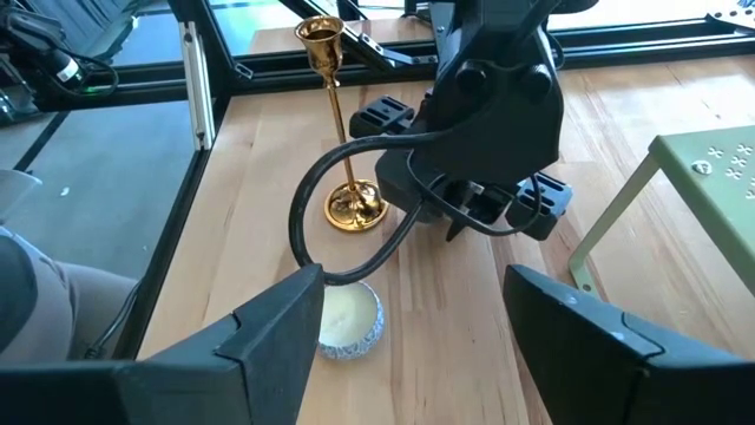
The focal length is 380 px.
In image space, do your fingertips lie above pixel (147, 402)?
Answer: yes
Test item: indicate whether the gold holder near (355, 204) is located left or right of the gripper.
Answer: left
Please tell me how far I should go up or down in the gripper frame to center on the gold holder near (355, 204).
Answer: 2.8 inches down
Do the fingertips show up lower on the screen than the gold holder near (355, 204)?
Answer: yes
